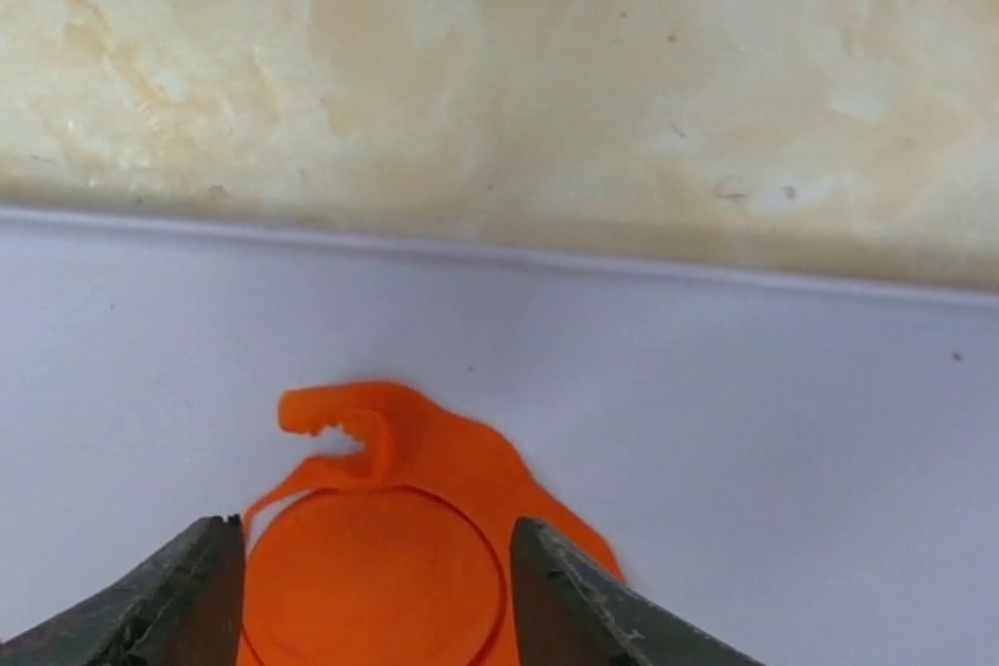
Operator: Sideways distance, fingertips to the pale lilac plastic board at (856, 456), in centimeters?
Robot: 11.7 centimeters to the right.
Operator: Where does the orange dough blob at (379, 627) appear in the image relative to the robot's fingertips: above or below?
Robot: Below.
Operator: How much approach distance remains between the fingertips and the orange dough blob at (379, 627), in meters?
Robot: 0.019 meters.
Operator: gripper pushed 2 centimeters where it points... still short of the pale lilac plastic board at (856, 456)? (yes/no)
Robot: Yes.
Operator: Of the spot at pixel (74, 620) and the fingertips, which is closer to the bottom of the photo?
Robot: The spot at pixel (74, 620).
